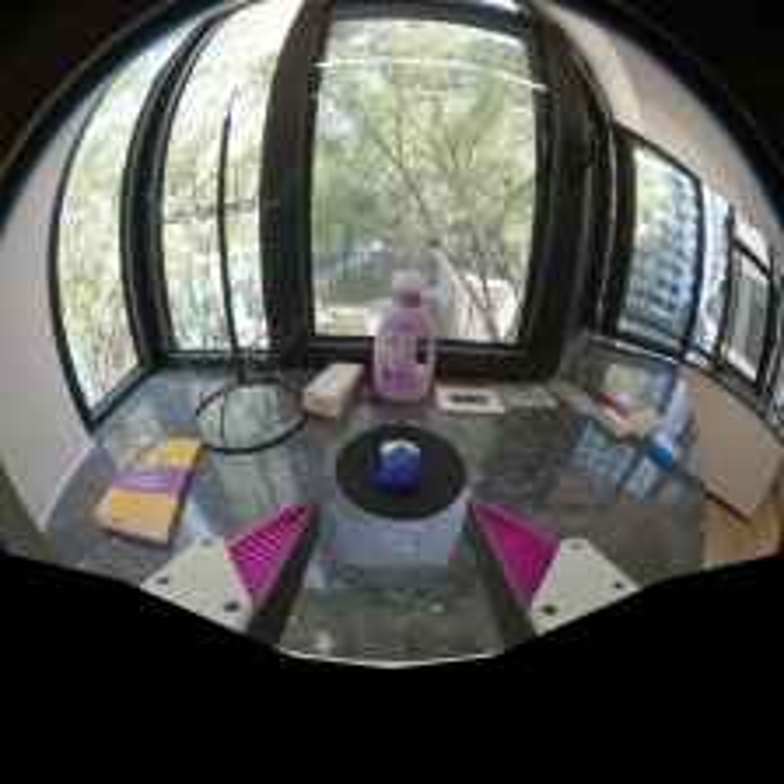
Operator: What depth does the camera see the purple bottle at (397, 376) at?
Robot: The depth is 64.1 cm.
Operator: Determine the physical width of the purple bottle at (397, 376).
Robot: Looks like 11.4 cm.
